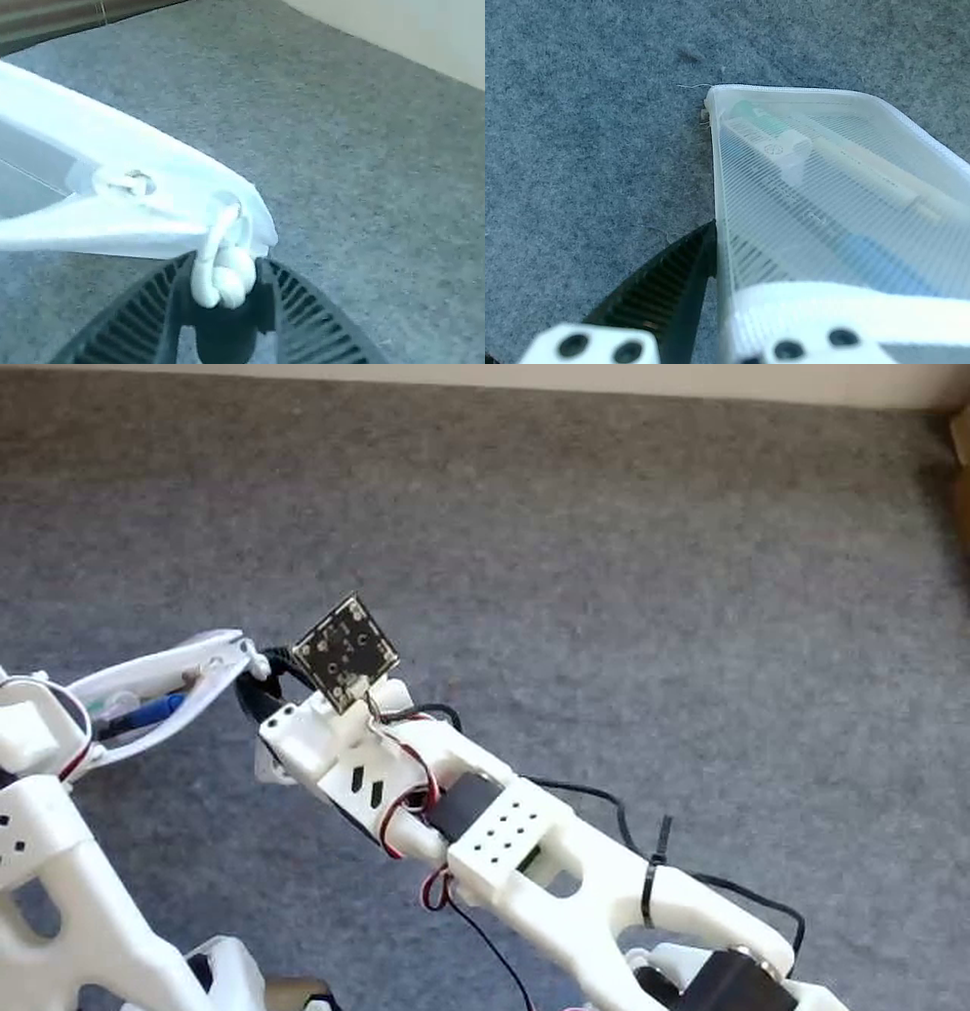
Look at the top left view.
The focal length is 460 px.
Operator: Pixel 168,60 vs pixel 460,14: how much deeper into the scene is the first? Use centimetres.
Robot: Along the optical axis, pixel 168,60 lies beyond pixel 460,14 by 8.2 cm.
Operator: So how far away from us is pixel 194,140 in this picture? Use centimetres.
Robot: In camera coordinates, pixel 194,140 has a depth of 38.4 cm.
Operator: Compute the norm of the vector from pixel 26,339 to pixel 415,311. Use centimetres.
Robot: Pixel 415,311 lies at a distance from pixel 26,339 of about 21.8 cm.
Operator: camera distance: pixel 396,278 less than pixel 283,321?
Robot: Nope
Operator: Give the depth of pixel 26,339 relative to the camera. Use centimetres.
Robot: Pixel 26,339 sits 25.9 cm from the camera.
Operator: How far does the camera sit from pixel 415,311? Use centimetres.
Robot: The scene depth at pixel 415,311 is 26.3 cm.
